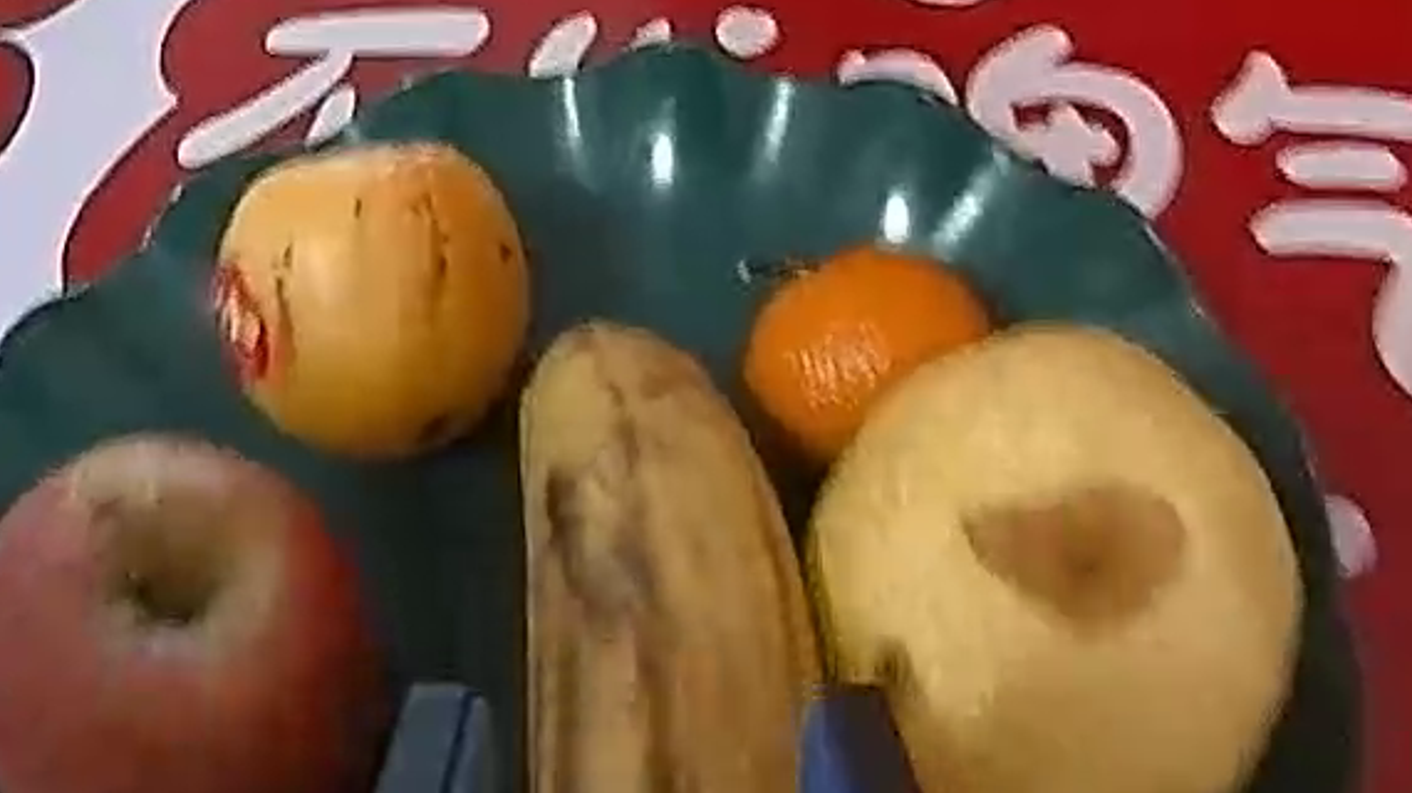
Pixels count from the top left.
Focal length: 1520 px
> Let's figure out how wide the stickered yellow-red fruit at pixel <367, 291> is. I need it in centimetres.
roughly 5.1 cm
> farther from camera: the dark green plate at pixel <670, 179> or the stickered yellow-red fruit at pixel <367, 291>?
the dark green plate
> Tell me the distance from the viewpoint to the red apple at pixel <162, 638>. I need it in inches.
roughly 7.5 in
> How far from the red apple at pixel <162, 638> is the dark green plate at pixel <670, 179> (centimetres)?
roughly 12.6 cm
